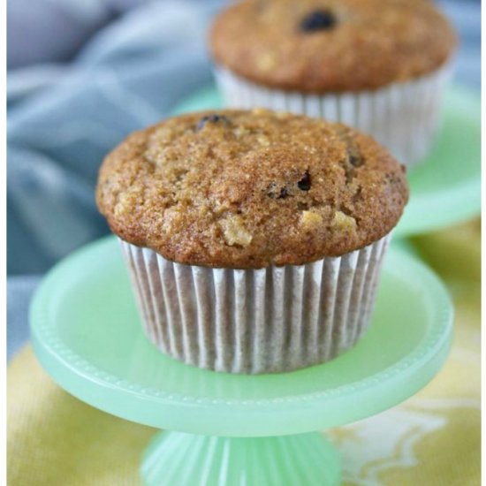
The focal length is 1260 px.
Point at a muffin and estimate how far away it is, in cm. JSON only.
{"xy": [253, 236], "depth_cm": 28.1}
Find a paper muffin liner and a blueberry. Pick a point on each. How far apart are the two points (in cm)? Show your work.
Paper muffin liner: pixel (255, 309), depth ≈ 29.4 cm
Blueberry: pixel (318, 20), depth ≈ 39.1 cm
Difference in the image plane ≈ 8.7 cm
Depth difference = 39.1 − 29.4 = 9.7 cm
Straight-line distance = √(difference in the image plane² + depth difference²) = √(8.7² + 9.7²) = 13.0 cm
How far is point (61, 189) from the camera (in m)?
0.400
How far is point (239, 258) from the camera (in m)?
0.283
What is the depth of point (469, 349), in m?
0.359
